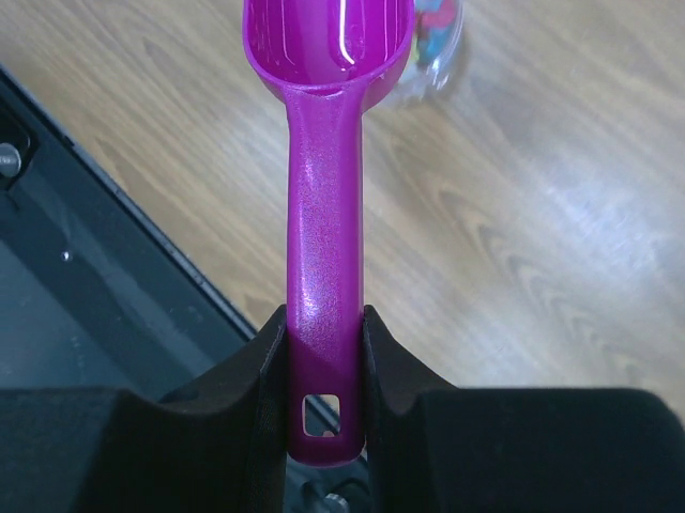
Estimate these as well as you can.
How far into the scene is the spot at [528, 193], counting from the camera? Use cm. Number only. 27.8
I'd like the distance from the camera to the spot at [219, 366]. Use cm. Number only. 9.3
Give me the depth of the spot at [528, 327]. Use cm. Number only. 29.6
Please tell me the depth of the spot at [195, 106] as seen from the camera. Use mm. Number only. 330
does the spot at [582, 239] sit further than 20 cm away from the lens yes
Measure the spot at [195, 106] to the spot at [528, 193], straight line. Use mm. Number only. 258
